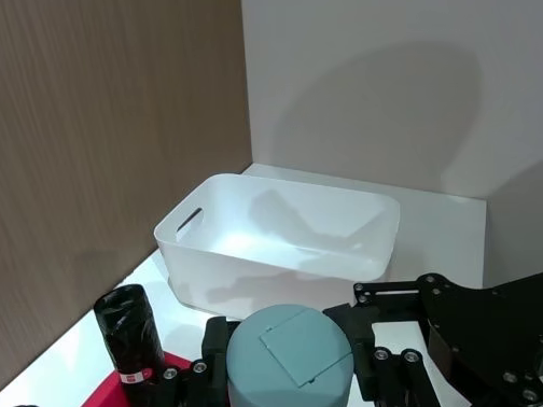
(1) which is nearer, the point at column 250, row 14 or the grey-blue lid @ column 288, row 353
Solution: Closer: the grey-blue lid @ column 288, row 353
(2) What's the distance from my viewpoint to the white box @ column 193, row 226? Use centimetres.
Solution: 64.6 centimetres from the camera.
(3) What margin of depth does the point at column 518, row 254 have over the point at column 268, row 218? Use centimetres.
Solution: Around 11.2 centimetres, I think.
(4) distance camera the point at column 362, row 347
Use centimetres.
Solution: Looks like 16.4 centimetres.
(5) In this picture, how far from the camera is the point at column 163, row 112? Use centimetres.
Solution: 65.5 centimetres or so.
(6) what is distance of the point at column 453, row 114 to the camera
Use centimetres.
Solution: Looks like 72.8 centimetres.
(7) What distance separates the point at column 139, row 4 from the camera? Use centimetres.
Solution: Roughly 56.7 centimetres from the viewpoint.
